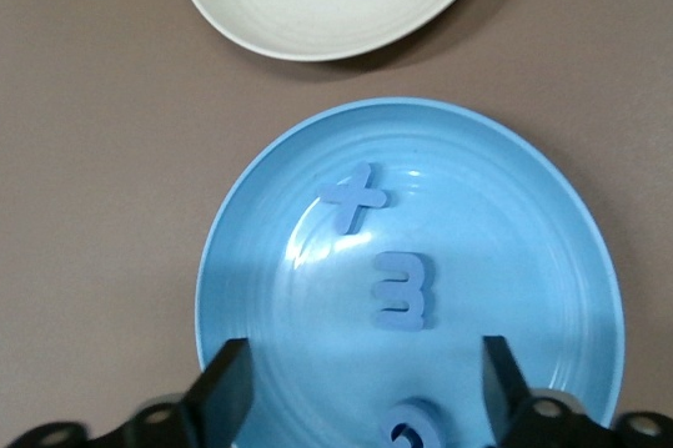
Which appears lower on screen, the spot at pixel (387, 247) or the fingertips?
The fingertips

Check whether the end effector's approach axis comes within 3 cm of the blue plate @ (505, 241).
No

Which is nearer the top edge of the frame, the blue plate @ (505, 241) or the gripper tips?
The blue plate @ (505, 241)

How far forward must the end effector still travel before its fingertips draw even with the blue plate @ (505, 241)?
5 cm

